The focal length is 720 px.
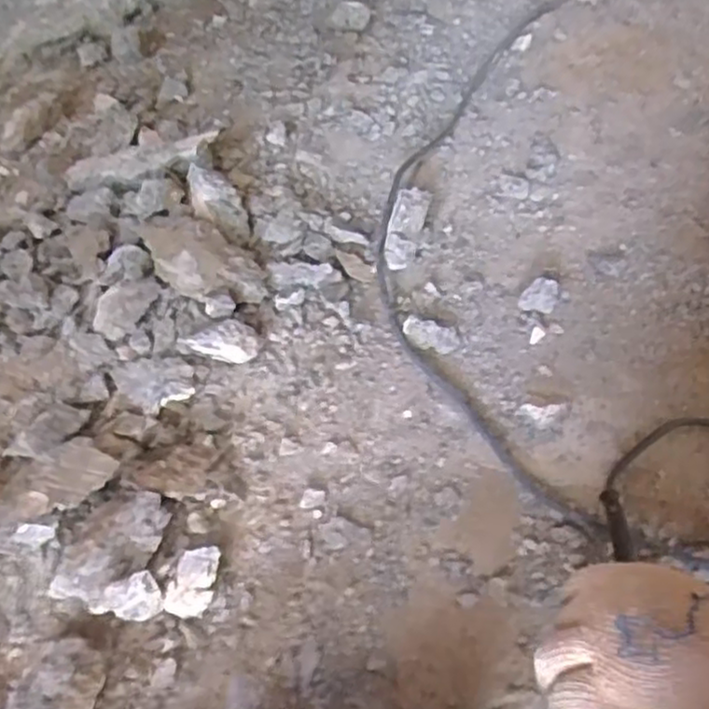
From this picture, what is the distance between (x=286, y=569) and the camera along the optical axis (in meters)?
0.61

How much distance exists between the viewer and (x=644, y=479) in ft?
2.03

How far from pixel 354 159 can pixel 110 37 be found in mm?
444

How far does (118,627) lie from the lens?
0.59 meters

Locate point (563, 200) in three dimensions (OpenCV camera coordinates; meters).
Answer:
(0.249, -0.184, 0.835)

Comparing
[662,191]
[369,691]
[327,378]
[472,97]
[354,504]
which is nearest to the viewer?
[369,691]

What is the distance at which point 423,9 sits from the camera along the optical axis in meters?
1.08

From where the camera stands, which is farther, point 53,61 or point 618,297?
point 53,61

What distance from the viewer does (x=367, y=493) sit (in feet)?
2.11

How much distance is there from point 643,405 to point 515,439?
0.429 ft

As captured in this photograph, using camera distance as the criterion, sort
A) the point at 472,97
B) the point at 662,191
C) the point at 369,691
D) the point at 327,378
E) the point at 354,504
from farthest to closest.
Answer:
1. the point at 472,97
2. the point at 662,191
3. the point at 327,378
4. the point at 354,504
5. the point at 369,691

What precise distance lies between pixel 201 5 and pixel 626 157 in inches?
27.63

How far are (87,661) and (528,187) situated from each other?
655 mm

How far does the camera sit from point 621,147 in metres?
0.88

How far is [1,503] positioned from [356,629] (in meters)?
0.30

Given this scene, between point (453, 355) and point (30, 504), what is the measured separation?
389mm

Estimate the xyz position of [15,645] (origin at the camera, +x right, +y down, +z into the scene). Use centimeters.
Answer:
(-26.3, 22.6, 59.8)

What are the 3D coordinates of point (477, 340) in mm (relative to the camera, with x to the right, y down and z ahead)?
(124, -14, 720)

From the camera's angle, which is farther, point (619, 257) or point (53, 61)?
point (53, 61)

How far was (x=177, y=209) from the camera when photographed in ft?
2.61

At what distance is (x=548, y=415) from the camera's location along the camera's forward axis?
0.65 m

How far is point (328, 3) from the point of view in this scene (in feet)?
3.64
